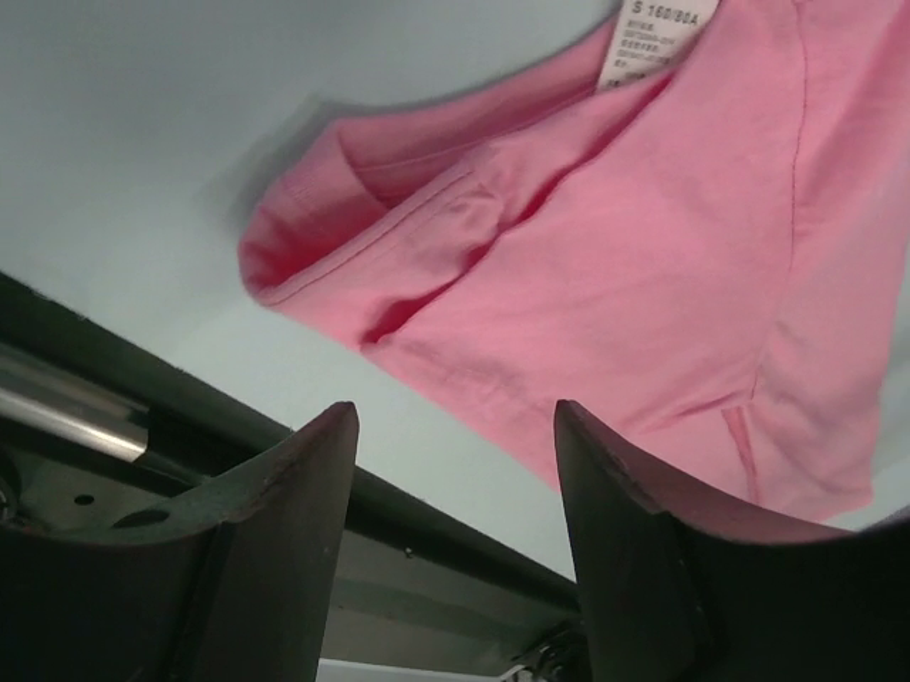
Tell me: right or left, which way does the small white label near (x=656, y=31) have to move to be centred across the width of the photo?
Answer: Left.
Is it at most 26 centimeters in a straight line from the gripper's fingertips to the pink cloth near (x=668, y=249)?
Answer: Yes.
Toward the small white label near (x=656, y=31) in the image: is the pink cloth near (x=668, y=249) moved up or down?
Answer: Up.
